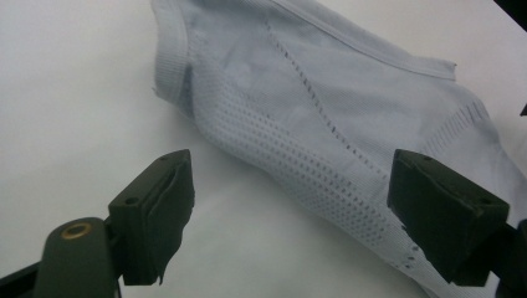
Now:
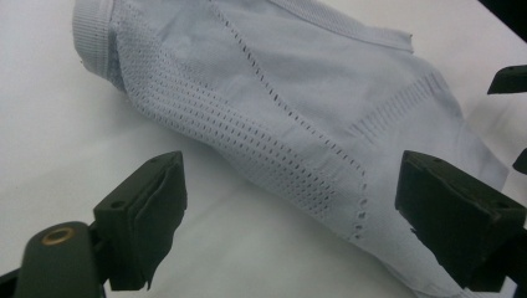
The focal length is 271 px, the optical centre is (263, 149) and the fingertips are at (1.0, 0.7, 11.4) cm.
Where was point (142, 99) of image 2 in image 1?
[210, 128]
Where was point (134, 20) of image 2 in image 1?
[202, 50]
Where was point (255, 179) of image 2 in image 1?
[312, 207]
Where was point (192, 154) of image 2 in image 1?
[247, 177]
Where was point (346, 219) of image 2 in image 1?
[398, 249]
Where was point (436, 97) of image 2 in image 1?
[476, 125]
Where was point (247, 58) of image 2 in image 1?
[308, 91]
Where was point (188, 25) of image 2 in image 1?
[247, 53]
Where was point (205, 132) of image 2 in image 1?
[269, 162]
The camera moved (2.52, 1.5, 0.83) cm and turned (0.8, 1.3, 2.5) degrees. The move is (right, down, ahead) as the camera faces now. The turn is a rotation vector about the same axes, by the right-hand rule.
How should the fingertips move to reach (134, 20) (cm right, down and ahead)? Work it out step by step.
Match in image 1: (202, 50)
Lens distortion: small
Corrected for the turn = (202, 50) rotated by (-0.8, -1.3, -2.5) degrees = (192, 57)
Disparity in x = 192 - 134 = 58 px
Pixels from centre = 192 - 263 = -71 px
Depth = (focal length * move right - pixels from centre * move ahead) / disparity = (271 * 2.52 - (-71) * 0.83) / 58 = (682.92 - (-58.93)) / 58 = 741.85 / 58 = 12.8 cm
Right of the camera: about -6.2 cm
Down from the camera: about -6.2 cm
From the fingertips = (right, down, depth) - fingertips = (-6.2, -6.2, 12.8) - (1.0, 0.7, 11.4) = (-7.2, -6.9, 1.4) cm
Between the fingers? no
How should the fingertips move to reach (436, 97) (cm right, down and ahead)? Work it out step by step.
Match in image 1: (476, 125)
Lens distortion: small
Corrected for the turn = (476, 125) rotated by (-0.8, -1.3, -2.5) degrees = (465, 120)
Disparity in x = 465 - 436 = 29 px
Pixels from centre = 465 - 263 = 202 px
Depth = (focal length * move right - pixels from centre * move ahead) / disparity = (271 * 2.52 - 202 * 0.83) / 29 = (682.92 - 167.66) / 29 = 515.26 / 29 = 17.8 cm
Right of the camera = (x - centre x) * depth / focal length = (436 - 263) * 17.8 / 271 = 11.4 cm
Down from the camera = (y - centre y) * depth / focal length = (97 - 149) * 17.8 / 271 = -3.4 cm
From the fingertips = (right, down, depth) - fingertips = (11.4, -3.4, 17.8) - (1.0, 0.7, 11.4) = (10.4, -4.1, 6.4) cm
Between the fingers? no
